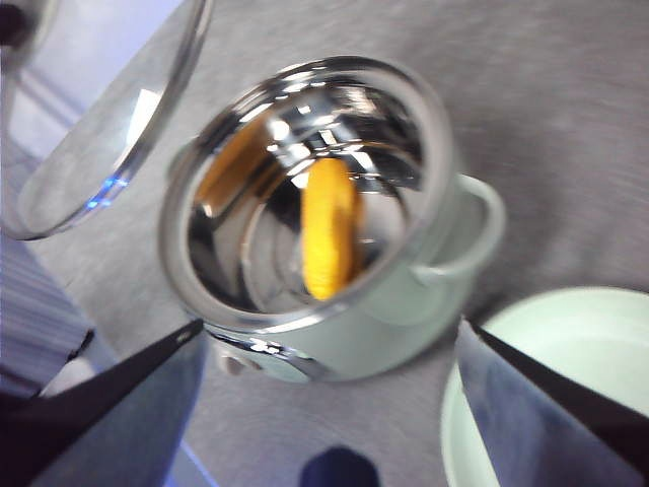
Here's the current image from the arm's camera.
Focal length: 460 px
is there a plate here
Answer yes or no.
yes
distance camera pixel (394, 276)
280 mm
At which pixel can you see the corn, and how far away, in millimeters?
(330, 226), 365 mm
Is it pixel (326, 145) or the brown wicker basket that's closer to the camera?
I don't see a brown wicker basket.
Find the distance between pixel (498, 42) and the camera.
500 mm
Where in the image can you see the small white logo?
This image doesn't seem to have a small white logo in it.
